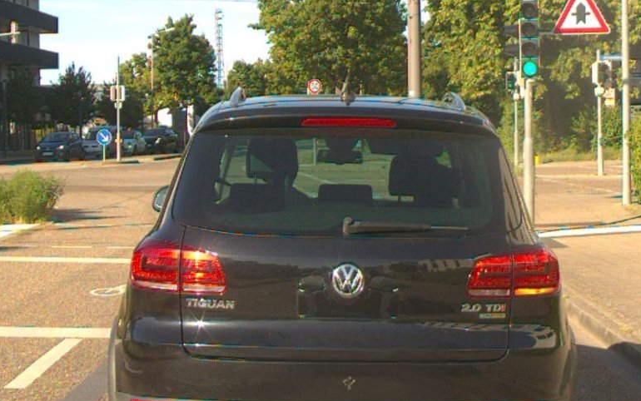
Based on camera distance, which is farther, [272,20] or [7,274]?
[272,20]

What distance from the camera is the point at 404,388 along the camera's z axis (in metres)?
4.80

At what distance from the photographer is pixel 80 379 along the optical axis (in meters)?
8.38

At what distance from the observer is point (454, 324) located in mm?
4746

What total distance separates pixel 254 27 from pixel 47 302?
5834 centimetres

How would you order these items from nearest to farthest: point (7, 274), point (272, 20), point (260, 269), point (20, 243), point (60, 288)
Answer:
point (260, 269) < point (60, 288) < point (7, 274) < point (20, 243) < point (272, 20)

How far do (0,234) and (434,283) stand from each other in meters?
15.4

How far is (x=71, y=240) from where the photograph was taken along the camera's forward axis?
18.7 metres

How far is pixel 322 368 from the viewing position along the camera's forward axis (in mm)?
4767

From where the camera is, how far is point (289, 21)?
67503 millimetres

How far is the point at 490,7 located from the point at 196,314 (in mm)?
44956

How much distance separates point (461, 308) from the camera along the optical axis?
15.6 ft

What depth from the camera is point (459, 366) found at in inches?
182

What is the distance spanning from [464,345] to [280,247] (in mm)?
732

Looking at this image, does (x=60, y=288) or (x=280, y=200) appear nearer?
(x=280, y=200)

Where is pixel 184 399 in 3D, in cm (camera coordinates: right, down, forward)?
(-47, 66, 475)

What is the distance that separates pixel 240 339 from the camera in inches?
187

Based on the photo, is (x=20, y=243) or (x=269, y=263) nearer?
(x=269, y=263)

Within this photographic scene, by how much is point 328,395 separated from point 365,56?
65.9 metres

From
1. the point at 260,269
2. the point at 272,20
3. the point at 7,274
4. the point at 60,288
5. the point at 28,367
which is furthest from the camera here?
the point at 272,20

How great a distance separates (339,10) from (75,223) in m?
45.6

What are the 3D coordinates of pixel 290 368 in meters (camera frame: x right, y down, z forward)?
(-0.11, 0.58, 4.89)

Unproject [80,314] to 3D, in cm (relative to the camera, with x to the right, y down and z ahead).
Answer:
(-198, 89, 1125)
